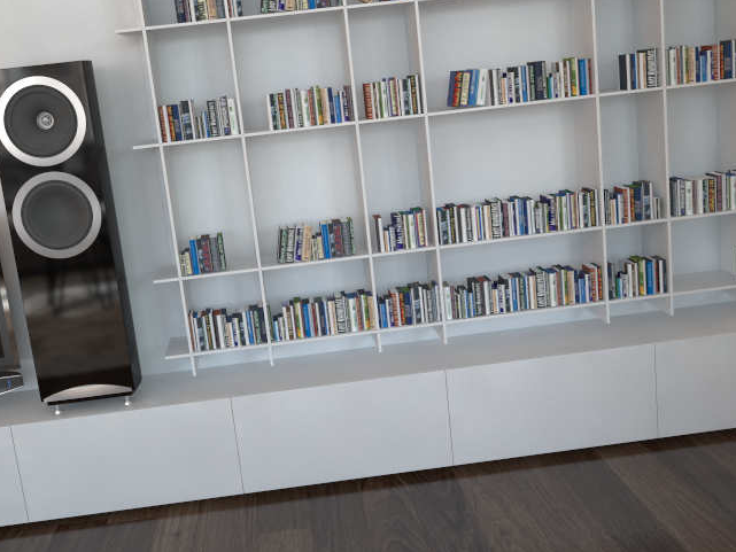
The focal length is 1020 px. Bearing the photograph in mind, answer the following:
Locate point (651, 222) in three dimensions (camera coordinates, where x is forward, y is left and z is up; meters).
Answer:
(3.14, -0.87, 0.16)

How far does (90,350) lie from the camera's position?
2.93m

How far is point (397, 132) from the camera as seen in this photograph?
3.23m

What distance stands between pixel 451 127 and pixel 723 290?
107 cm

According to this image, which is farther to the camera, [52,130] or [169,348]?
[169,348]

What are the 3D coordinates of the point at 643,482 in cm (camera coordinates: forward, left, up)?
(289, -78, -59)

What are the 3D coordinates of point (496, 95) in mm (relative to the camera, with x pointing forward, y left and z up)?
(3028, -380, 532)

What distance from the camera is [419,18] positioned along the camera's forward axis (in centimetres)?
317

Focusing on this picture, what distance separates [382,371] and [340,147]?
72 cm

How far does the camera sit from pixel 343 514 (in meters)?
2.87

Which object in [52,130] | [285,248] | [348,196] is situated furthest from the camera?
[348,196]

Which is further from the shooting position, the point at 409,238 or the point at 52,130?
the point at 409,238

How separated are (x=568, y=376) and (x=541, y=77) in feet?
2.95

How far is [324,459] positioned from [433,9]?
1.42 metres

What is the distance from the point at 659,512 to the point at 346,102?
1438 millimetres

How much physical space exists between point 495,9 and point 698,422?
1425 mm

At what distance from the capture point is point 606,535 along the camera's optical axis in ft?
8.55

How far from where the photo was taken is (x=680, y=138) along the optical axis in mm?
3331

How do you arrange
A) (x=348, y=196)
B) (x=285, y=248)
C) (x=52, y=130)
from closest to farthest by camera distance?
(x=52, y=130), (x=285, y=248), (x=348, y=196)

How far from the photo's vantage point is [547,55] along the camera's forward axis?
323 cm

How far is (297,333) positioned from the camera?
10.2 feet

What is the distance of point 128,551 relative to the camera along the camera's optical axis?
9.11 feet

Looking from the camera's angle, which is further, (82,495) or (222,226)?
(222,226)
